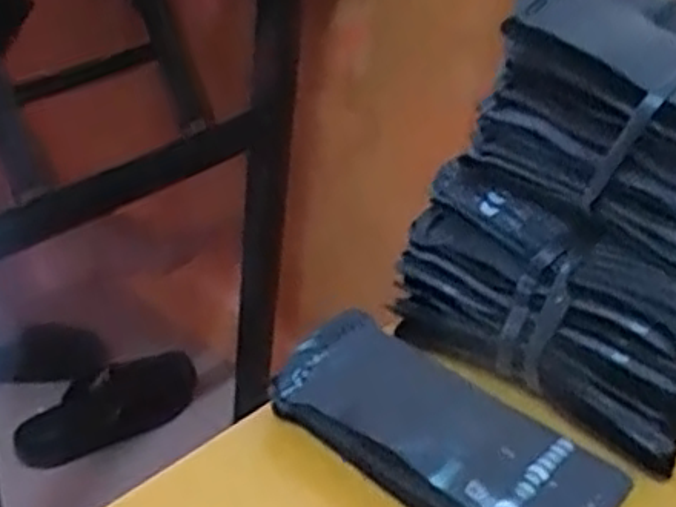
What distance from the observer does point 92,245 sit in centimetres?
119.1

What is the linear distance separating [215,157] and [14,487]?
25.22 inches

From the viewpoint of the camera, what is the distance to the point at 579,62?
1.941 feet

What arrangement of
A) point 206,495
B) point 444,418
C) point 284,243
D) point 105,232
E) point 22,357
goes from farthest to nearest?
point 22,357, point 105,232, point 284,243, point 444,418, point 206,495

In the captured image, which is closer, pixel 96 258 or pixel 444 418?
pixel 444 418

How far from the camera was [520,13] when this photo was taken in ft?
1.844

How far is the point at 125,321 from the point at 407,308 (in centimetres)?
74.3

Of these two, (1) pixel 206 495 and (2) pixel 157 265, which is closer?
(1) pixel 206 495

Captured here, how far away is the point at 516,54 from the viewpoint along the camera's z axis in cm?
58.7

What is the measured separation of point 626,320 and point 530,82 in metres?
0.163

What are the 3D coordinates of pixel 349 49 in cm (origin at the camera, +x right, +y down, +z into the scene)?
(1.4, -25.3, 115.3)

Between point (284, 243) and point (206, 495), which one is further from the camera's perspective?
point (284, 243)

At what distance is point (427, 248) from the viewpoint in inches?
24.59

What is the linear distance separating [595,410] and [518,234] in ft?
0.400

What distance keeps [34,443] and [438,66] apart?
2.428ft

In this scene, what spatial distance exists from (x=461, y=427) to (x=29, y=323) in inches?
33.61

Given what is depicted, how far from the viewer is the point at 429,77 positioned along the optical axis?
1.228 metres

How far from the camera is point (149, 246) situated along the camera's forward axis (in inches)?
47.46

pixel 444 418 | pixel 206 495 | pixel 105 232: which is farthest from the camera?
pixel 105 232

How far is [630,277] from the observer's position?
1.870 feet

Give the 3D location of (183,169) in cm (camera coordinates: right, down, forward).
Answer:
(-13.7, -7.4, 82.1)

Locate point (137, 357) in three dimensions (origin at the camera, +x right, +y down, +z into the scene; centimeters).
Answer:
(-28.6, 14.8, 131.5)

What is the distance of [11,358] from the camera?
4.286 feet
